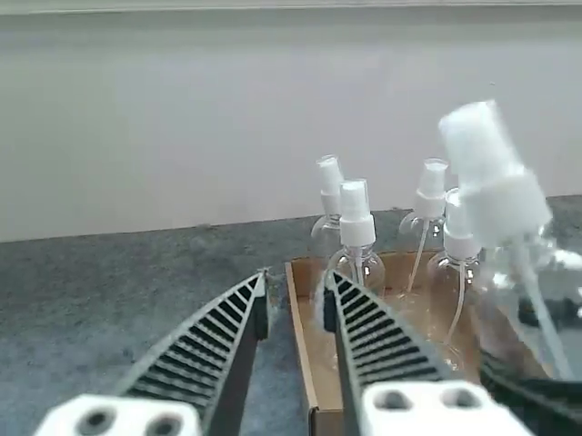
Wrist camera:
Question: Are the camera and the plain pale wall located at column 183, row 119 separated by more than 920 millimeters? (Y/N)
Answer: N

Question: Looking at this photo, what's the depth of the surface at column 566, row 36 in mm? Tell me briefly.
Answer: Roughly 439 millimeters.

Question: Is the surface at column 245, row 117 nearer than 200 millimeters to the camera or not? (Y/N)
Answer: N

